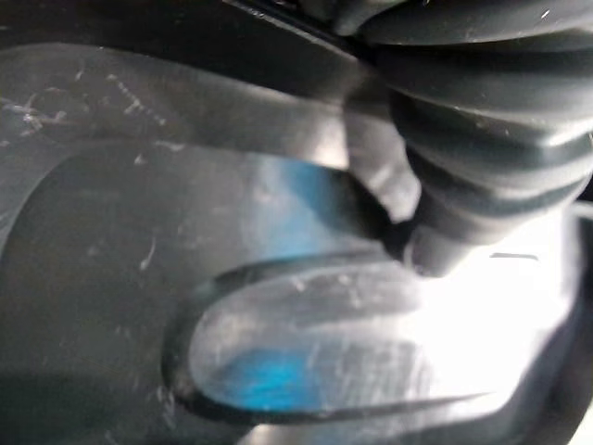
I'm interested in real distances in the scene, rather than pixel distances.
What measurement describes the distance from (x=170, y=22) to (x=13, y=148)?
0.045 meters

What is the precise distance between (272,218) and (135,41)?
5.3 centimetres

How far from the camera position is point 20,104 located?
61 millimetres

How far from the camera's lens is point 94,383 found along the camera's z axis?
0.233 feet

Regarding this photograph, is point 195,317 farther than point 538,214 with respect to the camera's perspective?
Yes

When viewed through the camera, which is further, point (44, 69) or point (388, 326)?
point (388, 326)

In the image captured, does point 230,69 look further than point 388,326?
No

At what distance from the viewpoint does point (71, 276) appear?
0.068 metres

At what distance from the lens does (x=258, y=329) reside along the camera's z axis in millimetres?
90

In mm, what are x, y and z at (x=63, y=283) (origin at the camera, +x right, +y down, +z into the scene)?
(-58, 13, 67)

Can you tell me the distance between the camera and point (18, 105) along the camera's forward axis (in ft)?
0.199

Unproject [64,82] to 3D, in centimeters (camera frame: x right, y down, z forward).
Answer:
(-5.4, -3.3, 6.3)

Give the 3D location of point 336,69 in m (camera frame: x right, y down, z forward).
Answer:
(0.008, -0.040, 0.070)

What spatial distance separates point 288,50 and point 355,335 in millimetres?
89

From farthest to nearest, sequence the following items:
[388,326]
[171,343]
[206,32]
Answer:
[388,326]
[171,343]
[206,32]

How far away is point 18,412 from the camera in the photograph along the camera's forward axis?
0.065 m

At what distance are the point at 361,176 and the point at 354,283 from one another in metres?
0.036

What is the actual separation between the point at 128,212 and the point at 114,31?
0.132 ft

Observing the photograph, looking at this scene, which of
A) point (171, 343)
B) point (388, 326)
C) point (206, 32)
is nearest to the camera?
point (206, 32)

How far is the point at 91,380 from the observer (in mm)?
71

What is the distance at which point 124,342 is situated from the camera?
7.5 centimetres

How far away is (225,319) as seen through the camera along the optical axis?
0.086 metres

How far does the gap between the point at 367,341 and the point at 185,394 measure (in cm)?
6.2
